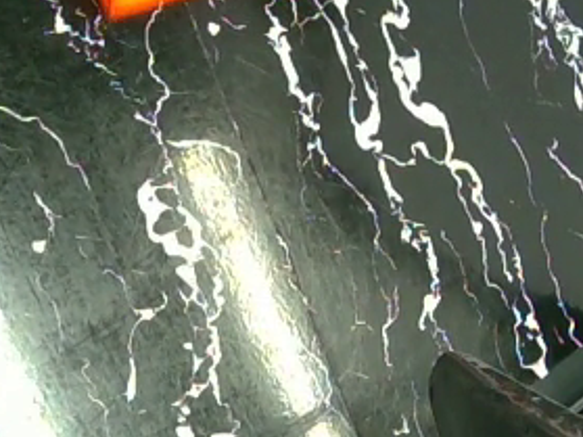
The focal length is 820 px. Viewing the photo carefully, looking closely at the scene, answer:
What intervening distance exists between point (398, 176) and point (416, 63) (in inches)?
2.60

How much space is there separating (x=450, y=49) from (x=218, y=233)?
0.188 meters

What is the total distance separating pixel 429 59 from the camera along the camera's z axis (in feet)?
1.548

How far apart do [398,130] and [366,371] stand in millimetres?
131

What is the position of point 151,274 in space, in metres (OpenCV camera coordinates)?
(-0.064, 0.026, 0.365)

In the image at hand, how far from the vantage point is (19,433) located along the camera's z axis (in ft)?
1.068

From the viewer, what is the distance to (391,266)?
17.46 inches

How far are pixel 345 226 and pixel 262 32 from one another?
0.107 metres

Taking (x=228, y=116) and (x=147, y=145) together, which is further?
(x=228, y=116)

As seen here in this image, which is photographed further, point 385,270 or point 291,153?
point 385,270

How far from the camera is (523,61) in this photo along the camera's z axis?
20.26 inches

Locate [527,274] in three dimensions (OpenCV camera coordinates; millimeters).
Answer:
(140, 34, 502)

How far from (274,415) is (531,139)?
0.791 feet

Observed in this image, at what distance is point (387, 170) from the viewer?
0.448m

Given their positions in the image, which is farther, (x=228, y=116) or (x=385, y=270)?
(x=385, y=270)

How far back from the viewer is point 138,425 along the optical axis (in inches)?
13.99

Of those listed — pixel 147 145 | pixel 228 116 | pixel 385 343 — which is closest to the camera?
pixel 147 145

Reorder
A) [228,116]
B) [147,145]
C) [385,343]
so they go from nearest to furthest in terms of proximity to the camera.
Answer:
[147,145] → [228,116] → [385,343]

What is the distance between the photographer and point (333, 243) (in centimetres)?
42.4

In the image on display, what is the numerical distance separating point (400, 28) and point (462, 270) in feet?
0.458

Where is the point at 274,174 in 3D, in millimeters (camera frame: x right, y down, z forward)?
(-9, -21, 408)

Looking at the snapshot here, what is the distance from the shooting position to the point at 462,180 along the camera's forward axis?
1.570 feet

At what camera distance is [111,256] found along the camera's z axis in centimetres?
35.6
